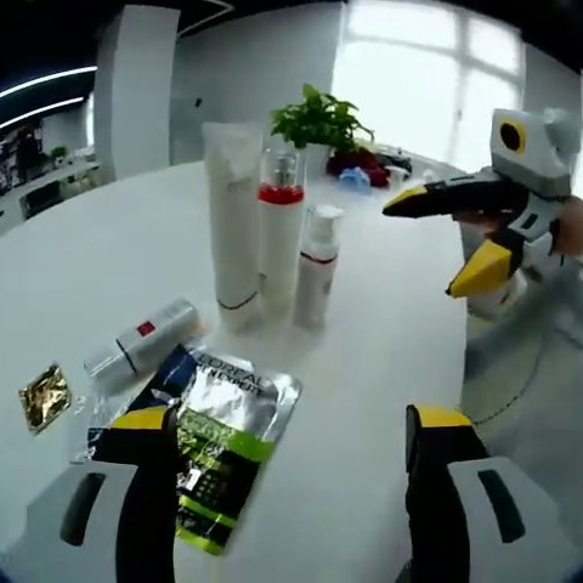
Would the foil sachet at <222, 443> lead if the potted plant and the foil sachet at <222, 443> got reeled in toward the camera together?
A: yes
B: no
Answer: A: yes
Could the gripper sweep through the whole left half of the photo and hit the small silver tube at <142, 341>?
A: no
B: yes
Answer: B: yes
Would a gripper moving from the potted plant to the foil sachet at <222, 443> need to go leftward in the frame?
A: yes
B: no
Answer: A: yes
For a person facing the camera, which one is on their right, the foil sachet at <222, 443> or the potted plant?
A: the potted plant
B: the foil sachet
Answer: B: the foil sachet
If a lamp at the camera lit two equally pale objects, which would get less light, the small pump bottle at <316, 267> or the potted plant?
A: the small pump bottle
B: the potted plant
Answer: B: the potted plant
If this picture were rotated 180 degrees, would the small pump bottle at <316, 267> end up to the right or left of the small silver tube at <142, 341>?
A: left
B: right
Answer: A: left
